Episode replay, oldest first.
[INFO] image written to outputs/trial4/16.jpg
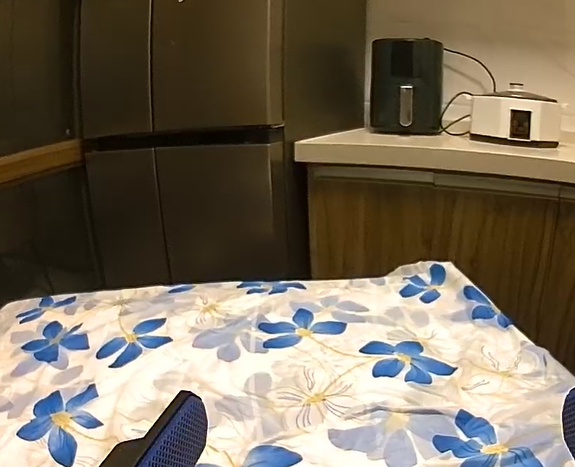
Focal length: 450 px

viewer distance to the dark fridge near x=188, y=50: 1028mm
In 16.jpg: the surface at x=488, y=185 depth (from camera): 929mm
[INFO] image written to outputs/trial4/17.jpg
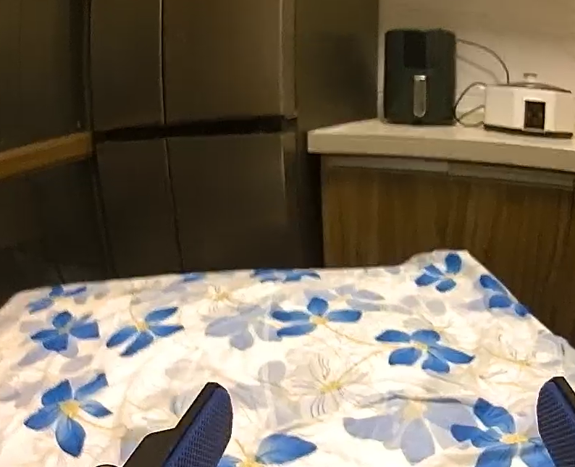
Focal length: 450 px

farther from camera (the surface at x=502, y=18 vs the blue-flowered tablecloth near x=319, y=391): the surface at x=502, y=18
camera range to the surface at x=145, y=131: 1197mm
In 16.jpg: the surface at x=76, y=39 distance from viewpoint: 1320mm
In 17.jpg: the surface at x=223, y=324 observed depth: 496mm
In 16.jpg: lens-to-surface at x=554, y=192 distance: 860mm
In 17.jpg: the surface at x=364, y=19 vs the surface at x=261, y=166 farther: the surface at x=364, y=19
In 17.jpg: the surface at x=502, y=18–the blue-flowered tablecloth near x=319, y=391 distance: 1413mm
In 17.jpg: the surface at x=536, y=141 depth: 911mm
